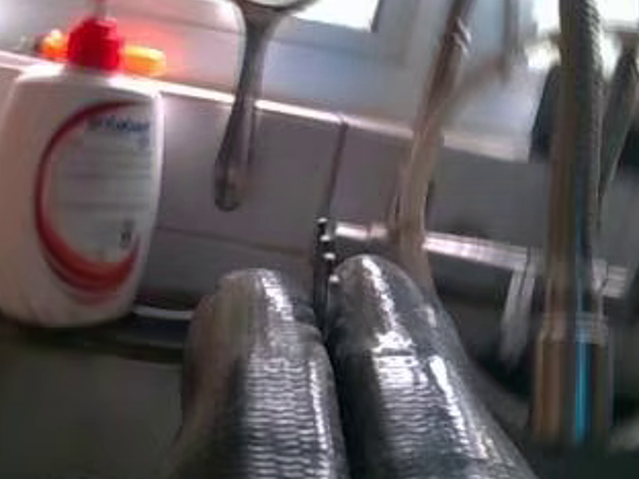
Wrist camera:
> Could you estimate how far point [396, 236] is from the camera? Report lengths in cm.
~43.0 cm
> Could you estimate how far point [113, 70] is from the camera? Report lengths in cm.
~42.0 cm
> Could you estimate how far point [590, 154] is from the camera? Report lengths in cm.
~26.0 cm
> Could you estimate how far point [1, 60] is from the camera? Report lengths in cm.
~46.2 cm
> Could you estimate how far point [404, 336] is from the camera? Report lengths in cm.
~7.7 cm
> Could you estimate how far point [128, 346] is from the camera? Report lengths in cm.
~42.7 cm
